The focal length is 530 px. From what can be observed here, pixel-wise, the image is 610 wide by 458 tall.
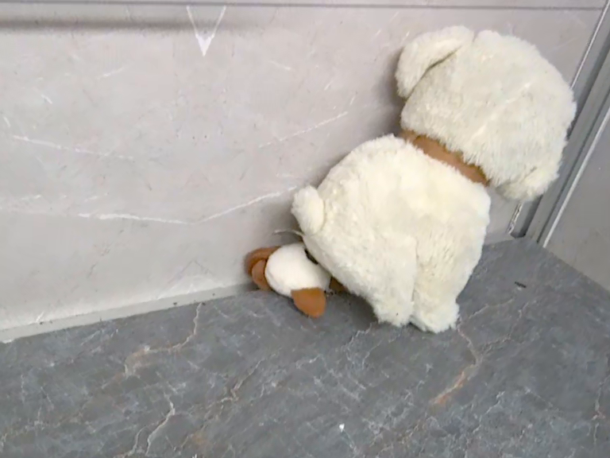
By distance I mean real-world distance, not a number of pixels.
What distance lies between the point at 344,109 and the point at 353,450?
28.2cm

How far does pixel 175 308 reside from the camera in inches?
18.06

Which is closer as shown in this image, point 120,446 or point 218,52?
point 120,446

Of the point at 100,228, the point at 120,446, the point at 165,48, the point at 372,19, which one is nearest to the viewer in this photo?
the point at 120,446

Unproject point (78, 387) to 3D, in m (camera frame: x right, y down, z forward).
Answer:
(-0.168, 0.109, 0.363)

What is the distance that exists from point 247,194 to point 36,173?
184 millimetres

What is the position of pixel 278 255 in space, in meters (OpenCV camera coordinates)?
(-0.028, 0.024, 0.500)

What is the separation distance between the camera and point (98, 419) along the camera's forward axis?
0.34m

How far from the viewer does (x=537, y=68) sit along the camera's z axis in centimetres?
46.8

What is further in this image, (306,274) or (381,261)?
(306,274)

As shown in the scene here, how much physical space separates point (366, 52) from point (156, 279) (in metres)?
0.26

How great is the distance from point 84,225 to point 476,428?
34.0 cm

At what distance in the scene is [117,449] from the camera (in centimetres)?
32.6

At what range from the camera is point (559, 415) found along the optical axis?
0.44 meters

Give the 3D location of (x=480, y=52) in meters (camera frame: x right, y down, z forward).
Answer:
(0.132, -0.125, 0.466)

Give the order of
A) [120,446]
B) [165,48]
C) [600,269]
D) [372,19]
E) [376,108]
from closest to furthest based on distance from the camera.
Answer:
1. [120,446]
2. [165,48]
3. [372,19]
4. [376,108]
5. [600,269]

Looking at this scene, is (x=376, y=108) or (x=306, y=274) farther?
(x=376, y=108)

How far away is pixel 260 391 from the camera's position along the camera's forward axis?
15.60 inches

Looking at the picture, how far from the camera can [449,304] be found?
0.48m

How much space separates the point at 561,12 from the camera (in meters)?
0.60

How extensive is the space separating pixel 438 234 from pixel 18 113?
0.33 m

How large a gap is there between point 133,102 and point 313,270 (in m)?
0.20

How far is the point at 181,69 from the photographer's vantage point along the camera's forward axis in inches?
16.20
